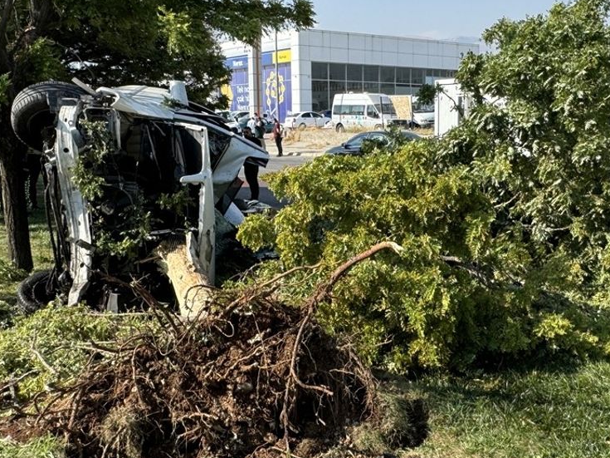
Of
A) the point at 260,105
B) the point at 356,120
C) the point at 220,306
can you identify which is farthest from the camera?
the point at 260,105

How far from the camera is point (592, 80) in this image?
6.84m

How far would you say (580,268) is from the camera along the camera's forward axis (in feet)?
22.6

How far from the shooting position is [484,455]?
13.3 feet

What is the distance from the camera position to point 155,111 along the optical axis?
25.1ft

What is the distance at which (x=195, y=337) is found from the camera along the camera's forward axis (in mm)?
4646

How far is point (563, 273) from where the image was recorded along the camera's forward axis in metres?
5.84

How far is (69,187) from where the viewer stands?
703 centimetres

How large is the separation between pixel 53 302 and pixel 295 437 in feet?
11.7

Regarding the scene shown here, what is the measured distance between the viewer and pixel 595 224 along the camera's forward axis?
7148 mm

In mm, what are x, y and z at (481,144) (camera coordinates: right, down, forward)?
(1906, -916, 7644)

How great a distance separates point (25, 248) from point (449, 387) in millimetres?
6444

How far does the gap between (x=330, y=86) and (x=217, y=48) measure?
51.1m

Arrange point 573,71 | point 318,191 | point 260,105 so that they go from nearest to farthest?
point 318,191
point 573,71
point 260,105

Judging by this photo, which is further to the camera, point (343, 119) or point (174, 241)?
point (343, 119)

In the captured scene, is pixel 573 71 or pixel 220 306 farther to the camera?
pixel 573 71

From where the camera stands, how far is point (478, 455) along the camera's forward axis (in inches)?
161

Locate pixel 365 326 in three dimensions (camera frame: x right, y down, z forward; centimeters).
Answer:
(44, 70, 515)

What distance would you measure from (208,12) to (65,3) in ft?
5.29

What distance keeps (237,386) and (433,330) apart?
4.93 feet

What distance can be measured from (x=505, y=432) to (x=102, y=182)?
424 centimetres

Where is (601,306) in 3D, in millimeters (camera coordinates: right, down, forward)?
(2758, 718, 6440)

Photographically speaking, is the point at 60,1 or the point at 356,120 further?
the point at 356,120
